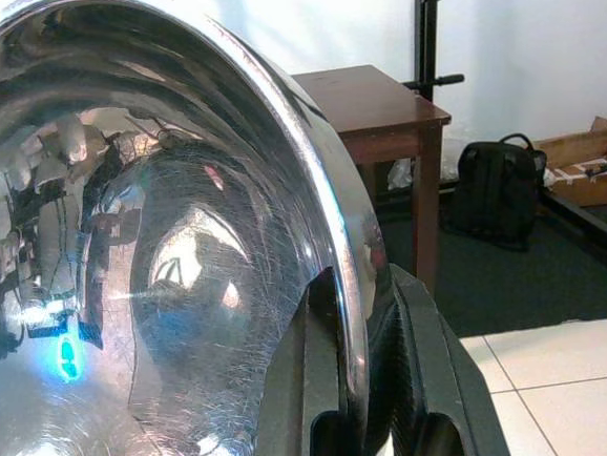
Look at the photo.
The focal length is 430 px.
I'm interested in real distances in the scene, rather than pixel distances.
The Euclidean distance from the spot at (x=23, y=219) to the spot at (x=135, y=77) measures 0.077 m.
The camera sees the spot at (x=535, y=386) at a depth of 0.902 m.
Comparing the spot at (x=135, y=77) with the spot at (x=35, y=440), the nearer to the camera is the spot at (x=135, y=77).
